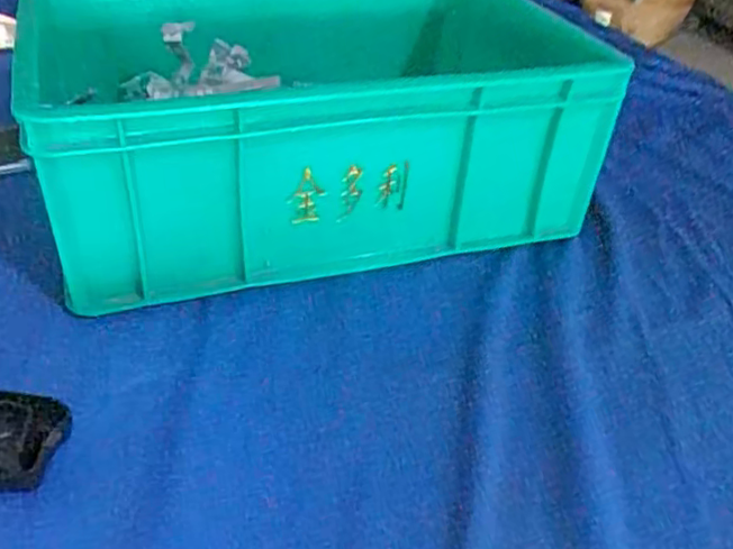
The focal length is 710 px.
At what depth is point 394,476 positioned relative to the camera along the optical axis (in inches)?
19.32

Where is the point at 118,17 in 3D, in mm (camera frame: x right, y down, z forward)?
(-228, -237, 651)

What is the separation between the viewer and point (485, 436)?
49.1 cm

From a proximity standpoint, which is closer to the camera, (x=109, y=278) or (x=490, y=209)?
(x=109, y=278)

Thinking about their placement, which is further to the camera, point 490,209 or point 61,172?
point 490,209

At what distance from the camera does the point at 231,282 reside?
0.50m

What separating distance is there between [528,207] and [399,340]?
0.15 meters

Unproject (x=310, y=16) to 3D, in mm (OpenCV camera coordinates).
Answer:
(-54, -251, 690)

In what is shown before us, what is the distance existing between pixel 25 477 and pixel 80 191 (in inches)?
6.47

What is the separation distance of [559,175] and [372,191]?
0.15 meters

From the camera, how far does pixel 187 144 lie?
1.391 feet

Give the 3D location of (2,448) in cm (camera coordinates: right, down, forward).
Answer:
(-18.8, 9.0, 36.7)

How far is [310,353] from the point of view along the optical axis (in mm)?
503

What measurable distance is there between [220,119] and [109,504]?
26.6 cm

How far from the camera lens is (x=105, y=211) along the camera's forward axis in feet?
1.44

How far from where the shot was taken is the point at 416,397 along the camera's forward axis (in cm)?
50.3

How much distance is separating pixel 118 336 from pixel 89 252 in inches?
2.49

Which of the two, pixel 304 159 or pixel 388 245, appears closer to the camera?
pixel 304 159

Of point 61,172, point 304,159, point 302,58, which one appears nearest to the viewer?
point 61,172

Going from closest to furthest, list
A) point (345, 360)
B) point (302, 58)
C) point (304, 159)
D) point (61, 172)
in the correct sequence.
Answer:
point (61, 172) < point (304, 159) < point (345, 360) < point (302, 58)

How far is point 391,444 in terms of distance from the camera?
495 millimetres

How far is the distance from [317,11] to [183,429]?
420 mm

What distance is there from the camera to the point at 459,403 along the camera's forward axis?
496mm
